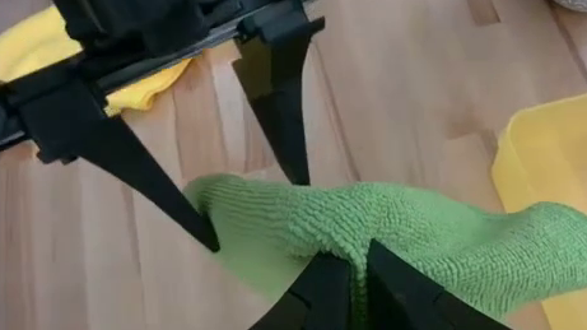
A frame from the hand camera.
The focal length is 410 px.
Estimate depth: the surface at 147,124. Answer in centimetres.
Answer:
38.8 centimetres
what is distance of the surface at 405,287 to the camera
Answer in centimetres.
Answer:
7.6 centimetres
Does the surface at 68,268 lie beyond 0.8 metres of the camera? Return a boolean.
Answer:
False
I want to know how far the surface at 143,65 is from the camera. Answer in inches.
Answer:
6.5 inches
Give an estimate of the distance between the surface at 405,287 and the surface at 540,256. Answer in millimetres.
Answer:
64 millimetres
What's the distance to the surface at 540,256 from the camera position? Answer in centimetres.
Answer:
11.5 centimetres
